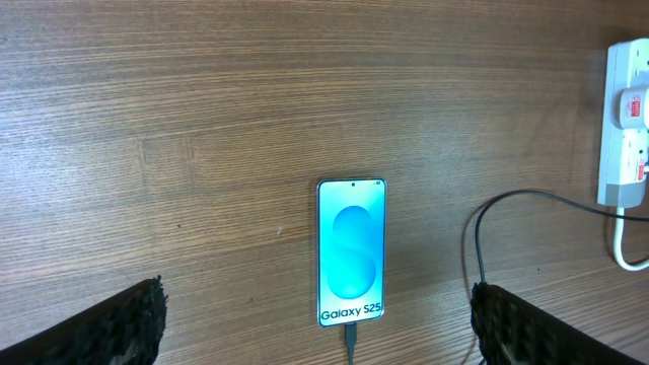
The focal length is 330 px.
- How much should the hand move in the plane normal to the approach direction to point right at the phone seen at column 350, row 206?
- right 2.4 centimetres / down 8.4 centimetres
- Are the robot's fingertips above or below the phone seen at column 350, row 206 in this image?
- below
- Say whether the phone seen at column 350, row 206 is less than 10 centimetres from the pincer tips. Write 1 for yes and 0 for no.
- 0
